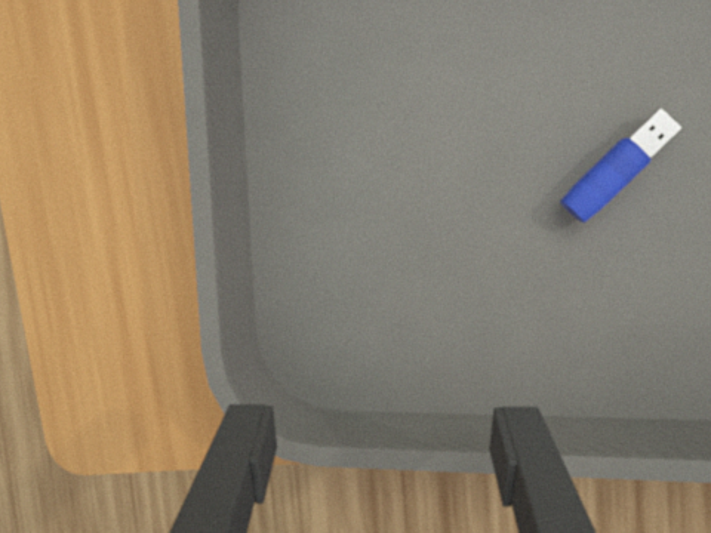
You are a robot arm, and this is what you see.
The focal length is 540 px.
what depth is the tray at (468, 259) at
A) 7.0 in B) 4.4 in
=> A
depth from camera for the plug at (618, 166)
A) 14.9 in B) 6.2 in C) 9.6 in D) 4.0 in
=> B
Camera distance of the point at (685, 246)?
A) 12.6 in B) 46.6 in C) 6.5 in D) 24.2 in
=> C
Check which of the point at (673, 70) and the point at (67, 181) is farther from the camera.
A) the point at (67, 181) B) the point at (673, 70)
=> A
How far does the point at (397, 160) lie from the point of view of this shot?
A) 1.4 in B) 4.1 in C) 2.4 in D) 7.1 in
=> D
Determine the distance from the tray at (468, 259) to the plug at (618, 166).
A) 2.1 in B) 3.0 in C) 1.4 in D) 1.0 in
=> A
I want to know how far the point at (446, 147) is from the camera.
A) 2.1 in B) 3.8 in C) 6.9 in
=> C
